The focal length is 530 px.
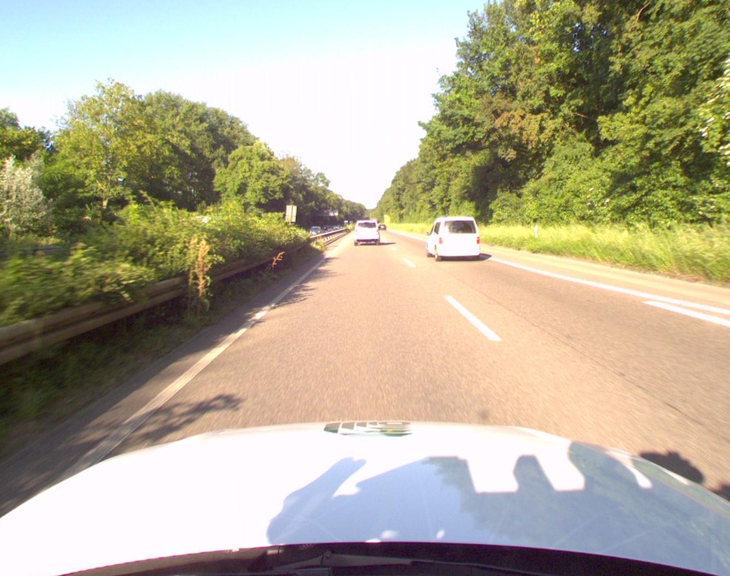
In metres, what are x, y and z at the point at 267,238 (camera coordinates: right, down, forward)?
(-2.40, -1.23, 12.91)

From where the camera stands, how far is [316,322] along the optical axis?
8191 mm

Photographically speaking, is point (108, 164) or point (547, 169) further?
point (108, 164)

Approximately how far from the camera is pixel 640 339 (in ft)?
22.4

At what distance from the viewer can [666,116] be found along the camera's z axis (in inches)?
682

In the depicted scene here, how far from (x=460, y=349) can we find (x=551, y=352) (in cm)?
102

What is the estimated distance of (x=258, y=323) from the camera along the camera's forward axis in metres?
8.06

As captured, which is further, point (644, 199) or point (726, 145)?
point (644, 199)

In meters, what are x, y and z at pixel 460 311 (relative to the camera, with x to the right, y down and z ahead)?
(1.60, 0.36, 9.04)

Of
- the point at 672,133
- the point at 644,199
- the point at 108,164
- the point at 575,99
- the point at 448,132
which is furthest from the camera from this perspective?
the point at 108,164

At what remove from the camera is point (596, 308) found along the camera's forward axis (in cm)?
915

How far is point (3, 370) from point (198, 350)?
2.16 meters

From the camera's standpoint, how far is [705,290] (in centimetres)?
1108

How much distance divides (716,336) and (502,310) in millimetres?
3018

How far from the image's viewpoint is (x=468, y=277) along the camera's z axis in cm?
1421

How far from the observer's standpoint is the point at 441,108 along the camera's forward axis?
3608 cm

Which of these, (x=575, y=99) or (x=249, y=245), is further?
(x=575, y=99)

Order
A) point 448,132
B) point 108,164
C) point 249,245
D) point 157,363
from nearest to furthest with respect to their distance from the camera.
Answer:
1. point 157,363
2. point 249,245
3. point 448,132
4. point 108,164

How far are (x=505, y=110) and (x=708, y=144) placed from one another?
2078cm

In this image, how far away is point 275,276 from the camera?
15.0 metres

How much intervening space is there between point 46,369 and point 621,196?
22.8 meters

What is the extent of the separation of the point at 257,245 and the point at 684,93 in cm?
1732

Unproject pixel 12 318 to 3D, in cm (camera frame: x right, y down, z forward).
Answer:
(-292, 23, 441)
